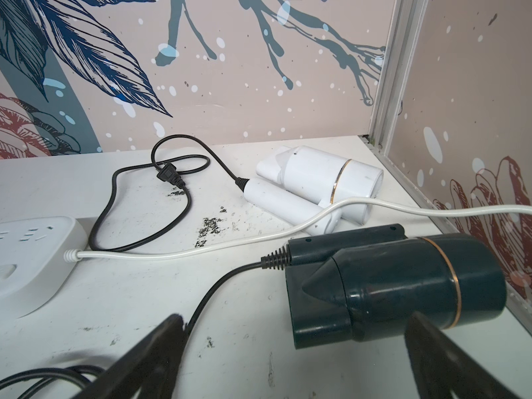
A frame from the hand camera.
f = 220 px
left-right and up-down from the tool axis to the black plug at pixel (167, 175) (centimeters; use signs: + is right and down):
-19.3, 3.4
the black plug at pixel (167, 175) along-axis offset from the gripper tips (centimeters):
24.8
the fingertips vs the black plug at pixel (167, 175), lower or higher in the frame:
lower
